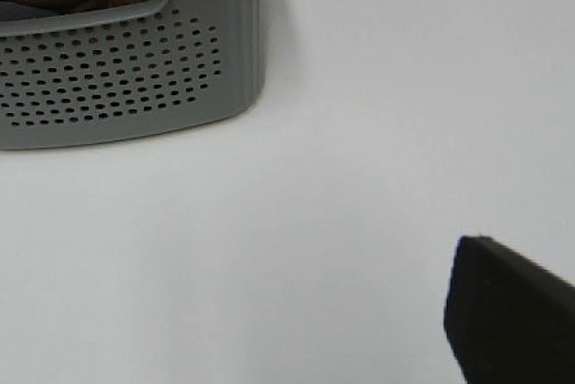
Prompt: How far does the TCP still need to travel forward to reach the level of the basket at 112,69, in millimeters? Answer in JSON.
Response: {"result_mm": 279}

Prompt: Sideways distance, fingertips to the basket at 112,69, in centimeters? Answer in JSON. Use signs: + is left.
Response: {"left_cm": 4.9}

